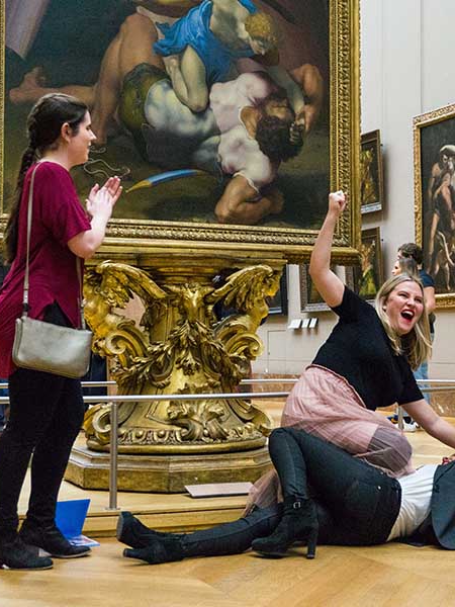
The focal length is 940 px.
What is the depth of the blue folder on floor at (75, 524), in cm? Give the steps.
Endpoints: (88, 498), (88, 548)
Actual size ~ 21.2 cm
Size in the image = 548 - 498 = 50 px
Distance = focal length * actual size / size in the image = 940 * 21.2 / 50 = 398.6 cm
